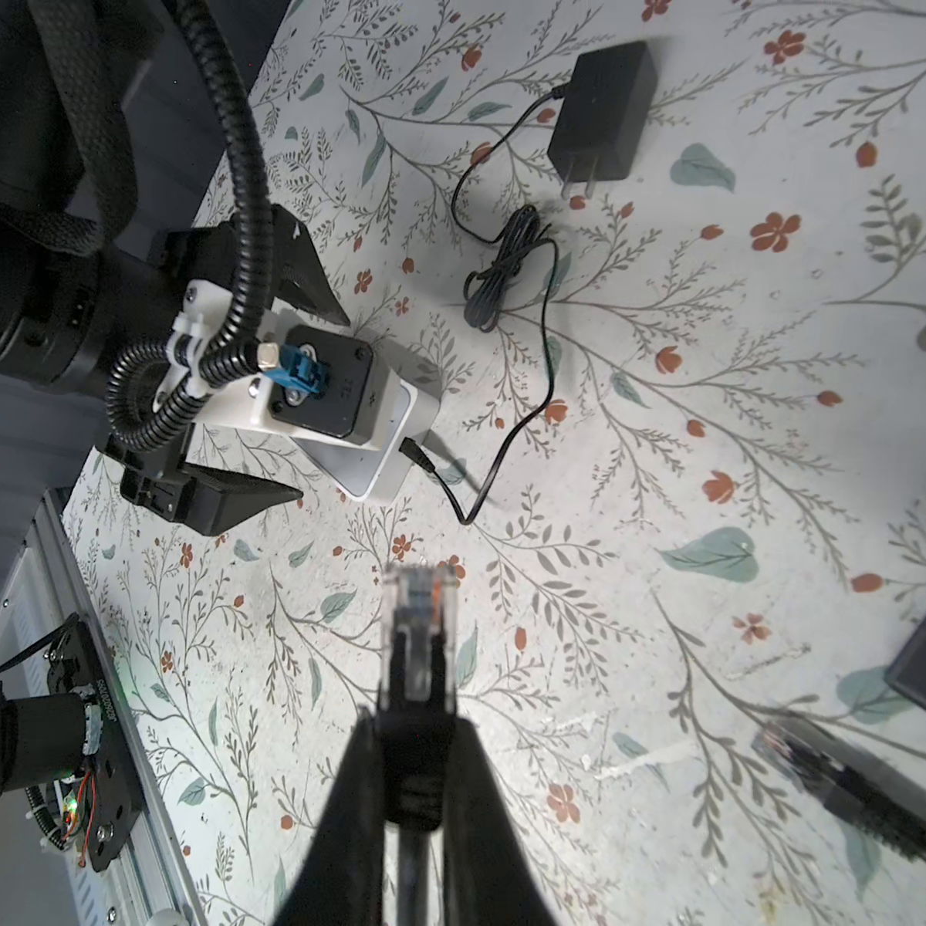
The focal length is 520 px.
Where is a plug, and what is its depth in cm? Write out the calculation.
Location: (606, 104)
Opposite edges: (562, 106), (641, 131)
Apparent size = √((641 - 562)² + (131 - 106)²) = 83 px
True size ≈ 4.0 cm
Distance = focal length × true size / apparent size = 520 × 4.0 / 83 = 25.1 cm
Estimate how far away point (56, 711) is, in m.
0.421
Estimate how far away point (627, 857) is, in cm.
19.9
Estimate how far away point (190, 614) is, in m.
0.403
